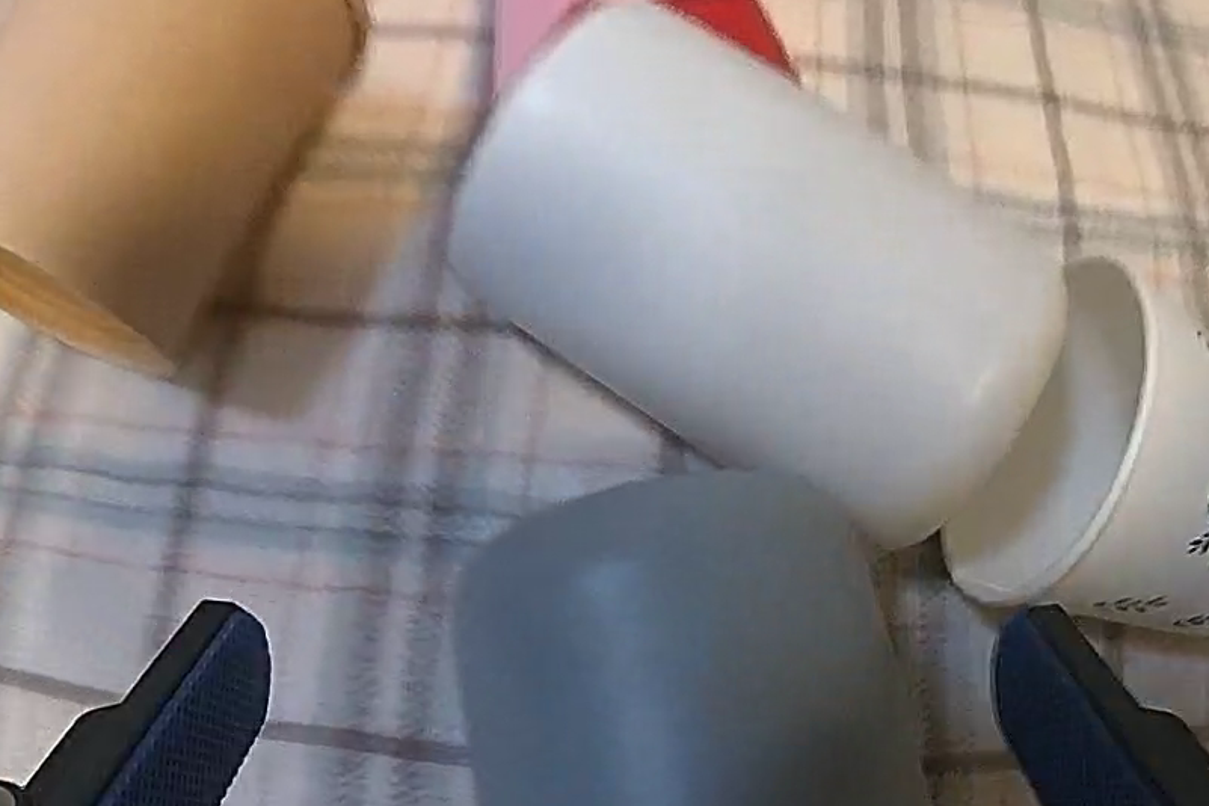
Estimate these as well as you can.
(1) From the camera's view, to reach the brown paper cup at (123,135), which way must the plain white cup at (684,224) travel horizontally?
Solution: left
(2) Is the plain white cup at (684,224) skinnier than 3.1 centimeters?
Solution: nope
